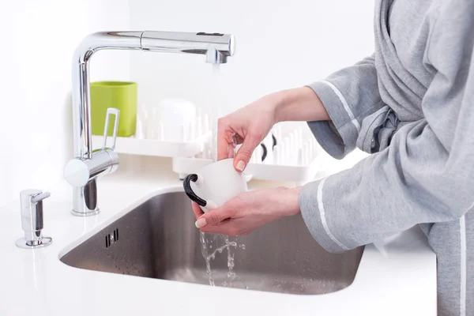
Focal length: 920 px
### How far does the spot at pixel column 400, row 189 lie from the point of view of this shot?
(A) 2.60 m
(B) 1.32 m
B

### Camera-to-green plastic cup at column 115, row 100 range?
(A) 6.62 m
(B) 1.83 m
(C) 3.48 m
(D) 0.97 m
B

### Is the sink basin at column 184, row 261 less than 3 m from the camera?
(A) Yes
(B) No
A

